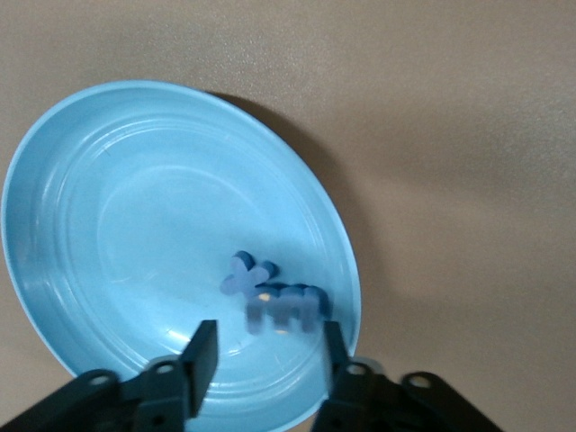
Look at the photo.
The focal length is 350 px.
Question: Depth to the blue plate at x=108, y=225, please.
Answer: 20.0 cm.

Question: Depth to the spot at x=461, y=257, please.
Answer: 16.3 cm.

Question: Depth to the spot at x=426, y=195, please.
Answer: 15.8 cm.

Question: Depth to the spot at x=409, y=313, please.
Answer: 17.7 cm.

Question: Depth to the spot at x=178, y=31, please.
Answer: 16.1 cm.

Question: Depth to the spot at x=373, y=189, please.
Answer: 16.2 cm.

